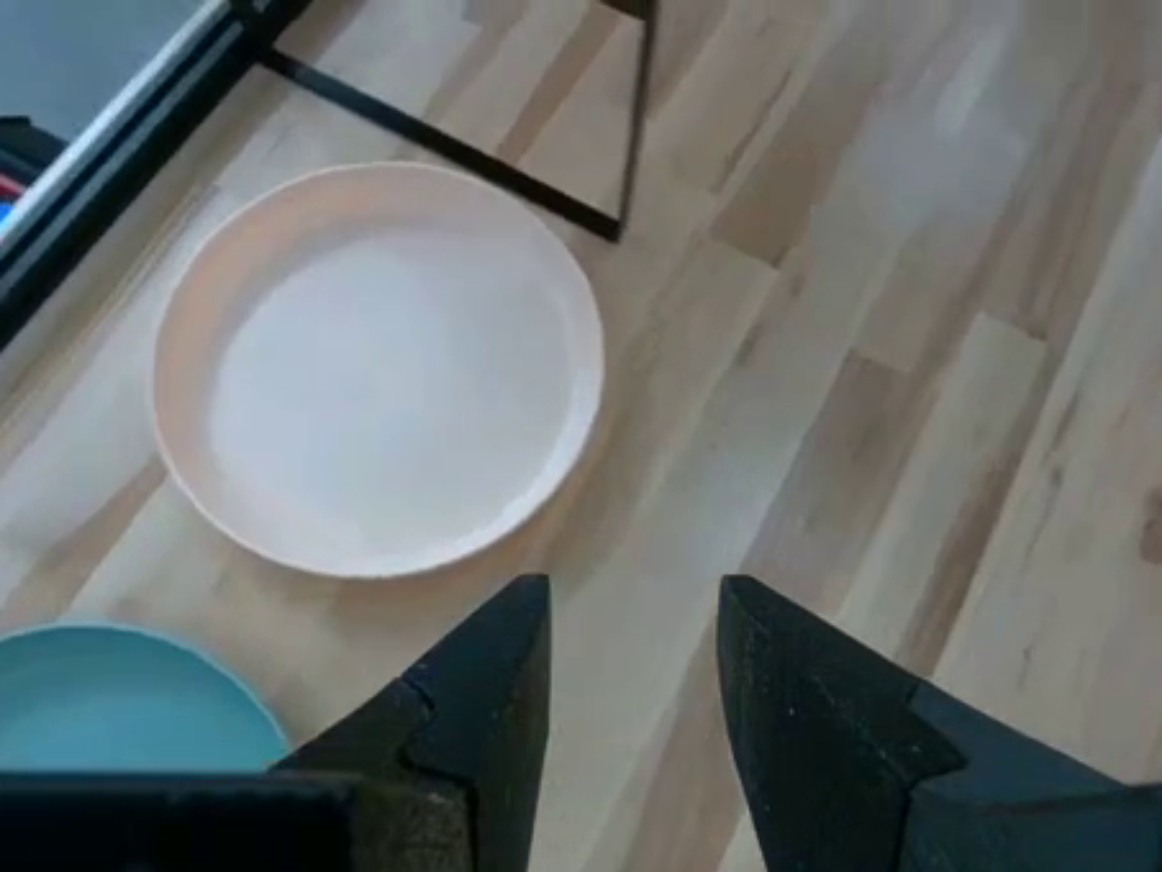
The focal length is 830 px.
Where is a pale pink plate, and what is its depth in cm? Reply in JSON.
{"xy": [378, 347], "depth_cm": 36.4}
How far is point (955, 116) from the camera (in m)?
0.418
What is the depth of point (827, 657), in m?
0.080
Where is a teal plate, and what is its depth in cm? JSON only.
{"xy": [78, 696], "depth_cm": 31.3}
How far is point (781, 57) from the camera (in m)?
0.425
